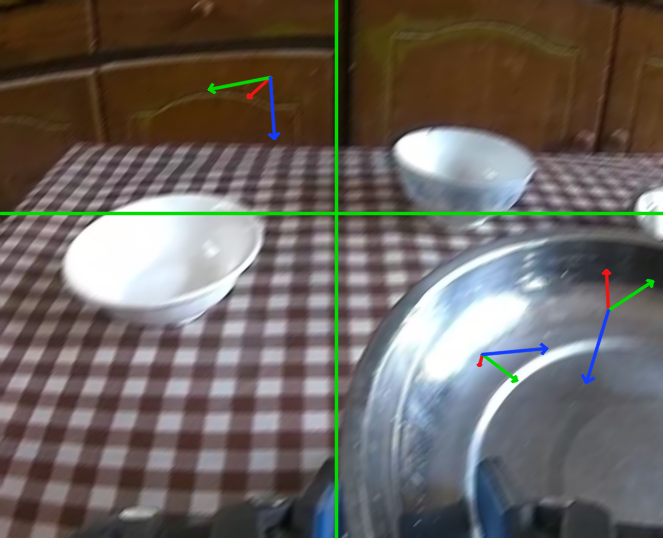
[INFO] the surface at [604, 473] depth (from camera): 16.2 cm
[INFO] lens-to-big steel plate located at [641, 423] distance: 17.5 cm
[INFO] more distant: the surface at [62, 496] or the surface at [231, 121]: the surface at [231, 121]
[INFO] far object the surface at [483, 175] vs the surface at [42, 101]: the surface at [42, 101]
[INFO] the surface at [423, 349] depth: 17.8 cm
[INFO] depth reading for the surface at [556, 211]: 57.8 cm
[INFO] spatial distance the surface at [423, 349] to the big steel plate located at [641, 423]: 8.0 cm
